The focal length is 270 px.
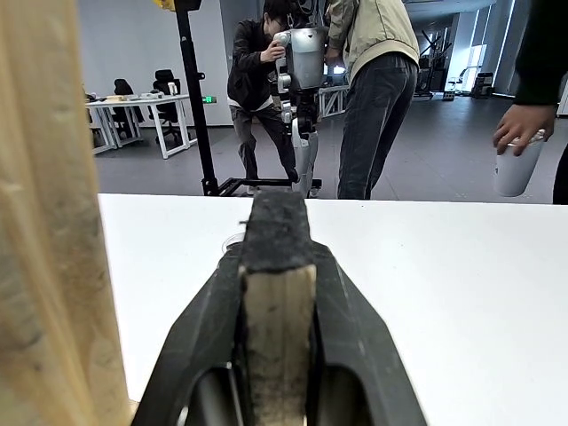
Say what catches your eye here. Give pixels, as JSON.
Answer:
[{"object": "wooden bar", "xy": [278, 341]}]

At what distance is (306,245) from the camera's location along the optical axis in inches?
2.52

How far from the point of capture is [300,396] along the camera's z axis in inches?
2.56

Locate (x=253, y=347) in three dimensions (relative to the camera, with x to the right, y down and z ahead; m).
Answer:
(-0.006, 0.027, 0.061)

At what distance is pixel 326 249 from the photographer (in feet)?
0.279

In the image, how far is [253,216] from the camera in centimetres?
7.4

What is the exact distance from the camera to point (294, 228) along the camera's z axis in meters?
0.069

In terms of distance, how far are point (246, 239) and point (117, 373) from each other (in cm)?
6.2

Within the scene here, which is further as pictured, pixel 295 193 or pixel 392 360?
pixel 295 193

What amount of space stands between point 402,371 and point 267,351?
0.094ft

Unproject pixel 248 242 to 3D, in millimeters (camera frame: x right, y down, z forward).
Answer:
(-8, 3, 64)

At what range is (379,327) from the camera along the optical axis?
0.062 m

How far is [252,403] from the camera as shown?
0.065 m

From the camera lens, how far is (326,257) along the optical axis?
8.0cm

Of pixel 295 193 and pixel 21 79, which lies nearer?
pixel 21 79
